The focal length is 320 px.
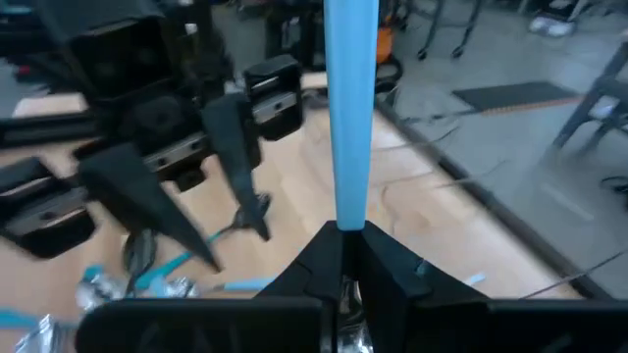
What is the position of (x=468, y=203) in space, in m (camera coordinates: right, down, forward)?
(0.259, 0.044, 0.535)

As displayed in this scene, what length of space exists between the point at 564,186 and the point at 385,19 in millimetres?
2000

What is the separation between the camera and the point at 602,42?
450.3 centimetres

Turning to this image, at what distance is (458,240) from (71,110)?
28.81 inches

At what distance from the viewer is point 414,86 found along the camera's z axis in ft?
9.381

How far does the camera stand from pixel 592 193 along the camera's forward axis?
6.386 feet

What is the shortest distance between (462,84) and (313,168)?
9.628 ft

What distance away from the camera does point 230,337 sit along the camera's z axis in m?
0.036

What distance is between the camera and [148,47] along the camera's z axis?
0.160 metres

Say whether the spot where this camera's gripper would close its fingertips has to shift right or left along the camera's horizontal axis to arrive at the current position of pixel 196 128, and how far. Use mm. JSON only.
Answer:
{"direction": "left", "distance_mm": 82}

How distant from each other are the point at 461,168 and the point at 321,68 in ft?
8.313

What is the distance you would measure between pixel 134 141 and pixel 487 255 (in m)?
0.463

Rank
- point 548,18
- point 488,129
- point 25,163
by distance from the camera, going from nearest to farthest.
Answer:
1. point 25,163
2. point 488,129
3. point 548,18

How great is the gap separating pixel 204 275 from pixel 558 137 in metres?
2.844

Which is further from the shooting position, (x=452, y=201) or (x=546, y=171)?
(x=546, y=171)

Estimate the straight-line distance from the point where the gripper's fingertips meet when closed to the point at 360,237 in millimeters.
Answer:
17

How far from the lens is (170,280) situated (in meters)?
0.375

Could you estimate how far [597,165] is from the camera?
86.35 inches

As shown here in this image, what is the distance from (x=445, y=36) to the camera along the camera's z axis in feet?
12.753

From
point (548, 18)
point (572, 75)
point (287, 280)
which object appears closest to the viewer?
point (287, 280)

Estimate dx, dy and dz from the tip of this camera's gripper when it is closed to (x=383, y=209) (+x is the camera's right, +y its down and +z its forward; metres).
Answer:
(0.097, 0.032, 0.395)

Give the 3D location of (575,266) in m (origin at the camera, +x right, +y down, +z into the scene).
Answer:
(0.360, 0.123, 0.436)

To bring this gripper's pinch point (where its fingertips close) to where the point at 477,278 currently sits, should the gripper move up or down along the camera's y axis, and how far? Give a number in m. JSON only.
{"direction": "down", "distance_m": 0.117}

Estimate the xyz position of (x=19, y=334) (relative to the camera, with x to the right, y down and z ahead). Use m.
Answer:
(-0.294, 0.156, 0.314)

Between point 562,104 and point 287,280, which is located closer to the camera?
point 287,280

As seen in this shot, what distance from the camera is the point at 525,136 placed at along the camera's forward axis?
2.403 m

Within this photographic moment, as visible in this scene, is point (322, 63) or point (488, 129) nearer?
point (488, 129)
